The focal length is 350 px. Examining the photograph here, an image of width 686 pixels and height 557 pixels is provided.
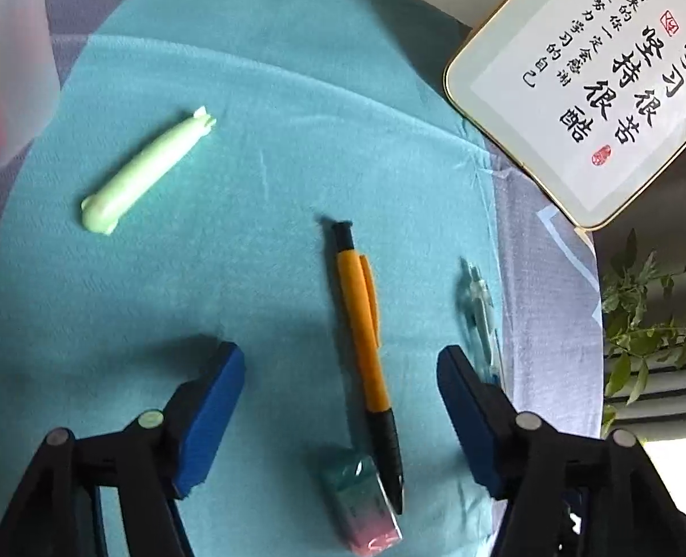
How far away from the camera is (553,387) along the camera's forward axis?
0.656ft

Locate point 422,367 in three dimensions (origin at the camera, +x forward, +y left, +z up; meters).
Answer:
(0.157, -0.037, -0.042)

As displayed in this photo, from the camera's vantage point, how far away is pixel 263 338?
0.129 meters

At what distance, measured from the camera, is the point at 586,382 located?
220mm

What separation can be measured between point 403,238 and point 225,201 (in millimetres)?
85

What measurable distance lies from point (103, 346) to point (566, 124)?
11.75 inches

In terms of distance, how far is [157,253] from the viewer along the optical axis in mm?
118

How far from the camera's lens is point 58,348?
0.306 feet

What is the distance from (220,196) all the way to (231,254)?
25mm

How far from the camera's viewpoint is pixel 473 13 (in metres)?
0.403

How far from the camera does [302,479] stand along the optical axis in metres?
0.122

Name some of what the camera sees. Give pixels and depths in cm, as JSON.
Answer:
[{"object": "orange pen", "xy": [365, 347], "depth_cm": 13.9}]

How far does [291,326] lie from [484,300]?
11.0 cm

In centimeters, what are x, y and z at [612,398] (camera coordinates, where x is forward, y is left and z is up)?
(52.9, -54.6, -25.4)

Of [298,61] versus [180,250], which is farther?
[298,61]

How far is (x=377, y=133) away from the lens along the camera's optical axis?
0.574 ft

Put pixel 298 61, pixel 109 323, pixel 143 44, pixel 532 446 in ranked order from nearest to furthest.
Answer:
pixel 532 446 < pixel 109 323 < pixel 143 44 < pixel 298 61

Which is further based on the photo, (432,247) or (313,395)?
(432,247)
